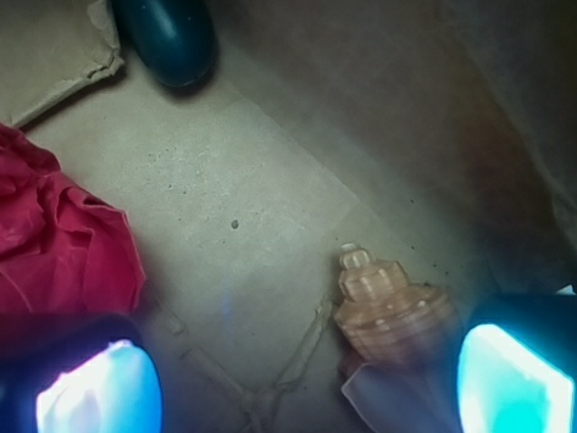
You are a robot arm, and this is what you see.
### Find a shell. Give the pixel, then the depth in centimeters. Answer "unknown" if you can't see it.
column 392, row 317, 10 centimeters

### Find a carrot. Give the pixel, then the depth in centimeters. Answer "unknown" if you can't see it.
unknown

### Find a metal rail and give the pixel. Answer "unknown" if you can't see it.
unknown

